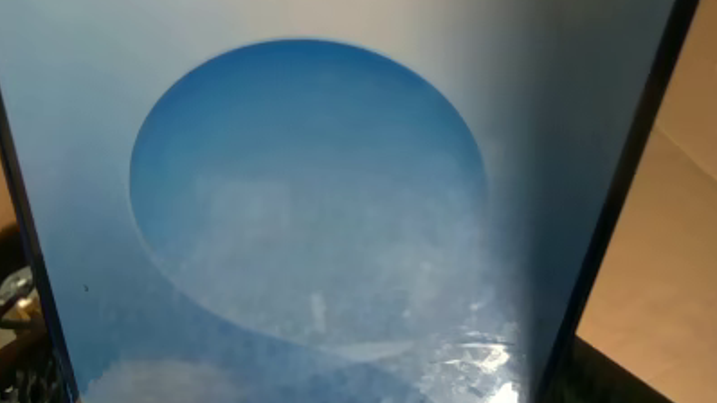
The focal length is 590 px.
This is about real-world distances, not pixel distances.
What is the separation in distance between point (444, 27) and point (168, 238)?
42 mm

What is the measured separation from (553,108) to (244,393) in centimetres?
6.0

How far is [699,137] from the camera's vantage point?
0.821 metres

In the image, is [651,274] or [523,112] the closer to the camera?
[523,112]

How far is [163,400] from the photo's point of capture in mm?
90

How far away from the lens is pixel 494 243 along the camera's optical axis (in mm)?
77

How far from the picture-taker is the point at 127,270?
7.5cm

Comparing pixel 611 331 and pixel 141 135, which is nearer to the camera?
pixel 141 135

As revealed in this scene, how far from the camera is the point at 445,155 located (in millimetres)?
70

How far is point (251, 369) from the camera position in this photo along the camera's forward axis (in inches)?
3.41

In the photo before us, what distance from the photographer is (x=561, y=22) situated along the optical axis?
0.062 metres

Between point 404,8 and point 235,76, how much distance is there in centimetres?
2.0

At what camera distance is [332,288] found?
0.260 feet

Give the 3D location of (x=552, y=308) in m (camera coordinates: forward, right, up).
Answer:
(0.082, 0.026, -0.014)

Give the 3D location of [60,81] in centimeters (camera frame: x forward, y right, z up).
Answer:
(6.2, -3.3, 1.3)

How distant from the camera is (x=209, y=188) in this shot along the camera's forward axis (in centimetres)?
7.0

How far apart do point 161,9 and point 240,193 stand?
0.93 inches

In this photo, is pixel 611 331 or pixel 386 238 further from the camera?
pixel 611 331

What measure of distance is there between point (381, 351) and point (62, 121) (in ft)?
0.172

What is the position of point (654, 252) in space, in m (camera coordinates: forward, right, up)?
(0.883, 0.423, -0.071)

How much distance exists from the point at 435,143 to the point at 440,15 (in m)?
0.015
